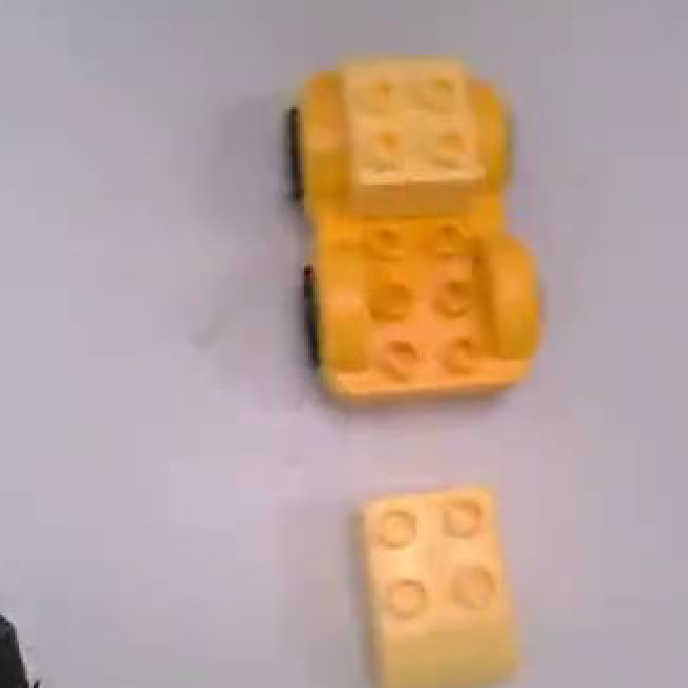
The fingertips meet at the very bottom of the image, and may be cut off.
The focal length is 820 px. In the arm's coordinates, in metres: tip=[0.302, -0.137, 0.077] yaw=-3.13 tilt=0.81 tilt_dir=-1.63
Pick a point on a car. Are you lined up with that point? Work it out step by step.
Car: at (420, 305)
Where the gripper would land, going straight down: (395, 662)
Gap right in the image ≈ 0.006 m
Gap up in the image ≈ 0.087 m
Image right, in the arm's axes = (cos(yaw), sin(yaw)) = (cos(-3.13), sin(-3.13)) = (-1.000, -0.012)
Image up, in the arm's axes = (-sin(yaw), cos(yaw)) = (0.012, -1.000)
Move = gap right × image right + gap up × image up = 0.006 × (-1.000, -0.012) + 0.087 × (0.012, -1.000) = (-0.005, -0.087) m
New position = tip + move = (0.302, -0.137) + (-0.005, -0.087) = (0.297, -0.224) m
Length of the move = √((-0.005)² + (-0.087)²) = 0.087 m
Lined up (within 0.02 m)? 0.087 ≥ 0.02, so no
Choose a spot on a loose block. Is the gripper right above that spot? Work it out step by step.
Loose block: at (439, 598)
Where the gripper would land, going straight down: (395, 662)
Gap right in the image ≈ 0.010 m
Gap up in the image ≈ 0.014 m
Image right, in the arm's axes = (cos(yaw), sin(yaw)) = (cos(-3.13), sin(-3.13)) = (-1.000, -0.012)
Image up, in the arm's axes = (-sin(yaw), cos(yaw)) = (0.012, -1.000)
Move = gap right × image right + gap up × image up = 0.010 × (-1.000, -0.012) + 0.014 × (0.012, -1.000) = (-0.010, -0.014) m
New position = tip + move = (0.302, -0.137) + (-0.010, -0.014) = (0.292, -0.151) m
Length of the move = √((-0.010)² + (-0.014)²) = 0.017 m
Lined up (within 0.02 m)? 0.017 < 0.02, so yes
